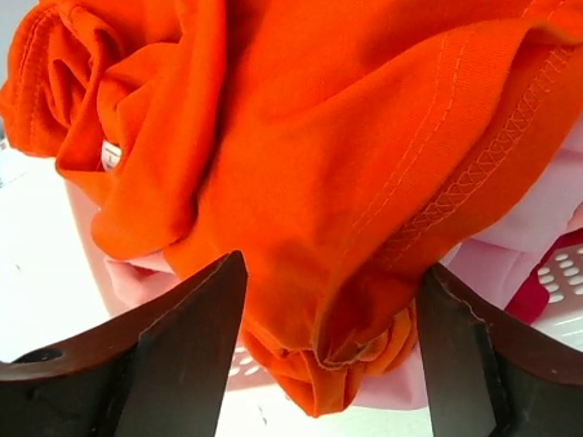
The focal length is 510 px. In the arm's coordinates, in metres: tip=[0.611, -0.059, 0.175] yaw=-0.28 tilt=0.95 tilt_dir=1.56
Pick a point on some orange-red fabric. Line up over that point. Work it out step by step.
Orange-red fabric: pixel (333, 81)
Where the gripper would land: (328, 267)
Gap right in the picture ~ 0.002 m
Gap up in the picture ~ 0.055 m
Picture right, in the arm's axes = (cos(yaw), sin(yaw)) = (cos(-0.28), sin(-0.28)) = (0.961, -0.276)
Picture up, in the arm's axes = (-sin(yaw), cos(yaw)) = (0.276, 0.961)
Move = gap right * picture right + gap up * picture up = 0.002 * (0.961, -0.276) + 0.055 * (0.276, 0.961) = (0.017, 0.052) m
Target = tip + move = (0.611, -0.059) + (0.017, 0.052) = (0.628, -0.007) m
Length of the move = sqrt(0.017**2 + 0.052**2) = 0.055 m
Lined up before the move (within 0.02 m)? 0.055 >= 0.02, so no
